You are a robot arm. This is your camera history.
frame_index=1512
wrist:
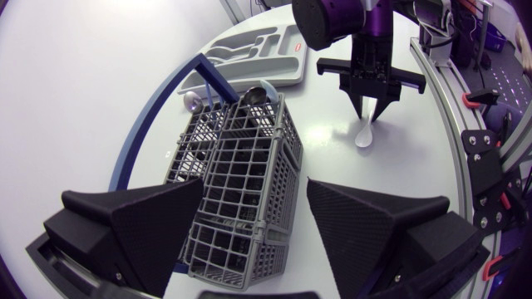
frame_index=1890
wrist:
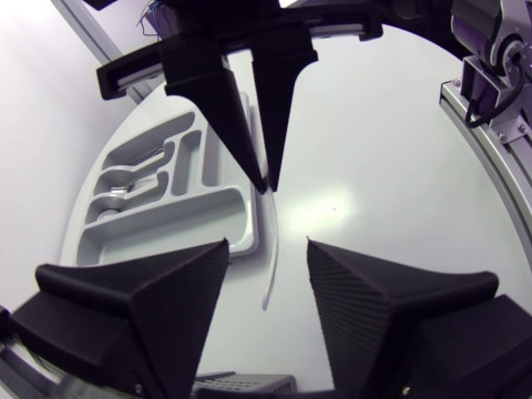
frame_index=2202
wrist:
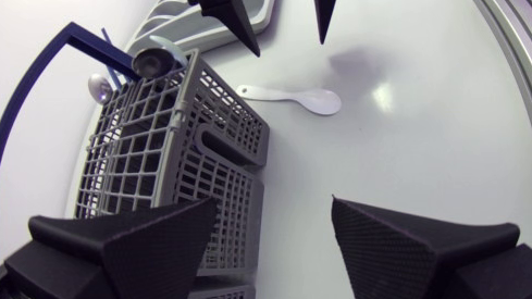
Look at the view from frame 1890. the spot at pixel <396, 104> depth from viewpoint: 0.303 m.
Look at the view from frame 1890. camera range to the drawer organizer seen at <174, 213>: 0.342 m.
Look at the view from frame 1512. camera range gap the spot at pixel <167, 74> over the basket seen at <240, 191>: 0.582 m.
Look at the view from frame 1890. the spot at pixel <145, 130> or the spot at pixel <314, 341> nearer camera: The spot at pixel <314, 341>.
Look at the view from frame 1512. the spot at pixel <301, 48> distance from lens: 0.420 m.
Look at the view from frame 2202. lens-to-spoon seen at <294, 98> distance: 0.255 m.
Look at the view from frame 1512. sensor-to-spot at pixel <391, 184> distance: 0.211 m.
